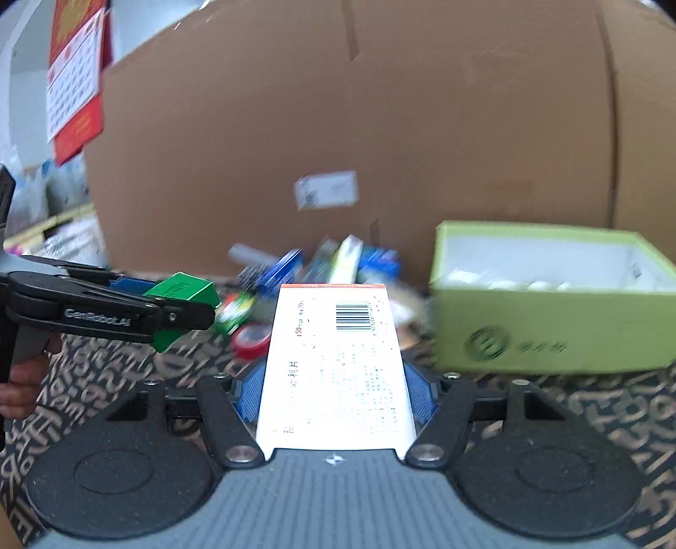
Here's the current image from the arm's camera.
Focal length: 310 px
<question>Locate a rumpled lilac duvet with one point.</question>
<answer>rumpled lilac duvet not found</answer>
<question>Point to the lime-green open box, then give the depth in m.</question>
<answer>x=549, y=334, 0.208 metres</answer>
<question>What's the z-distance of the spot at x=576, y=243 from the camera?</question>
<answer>0.300 metres</answer>
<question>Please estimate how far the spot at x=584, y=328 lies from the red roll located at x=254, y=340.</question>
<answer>0.309 metres</answer>
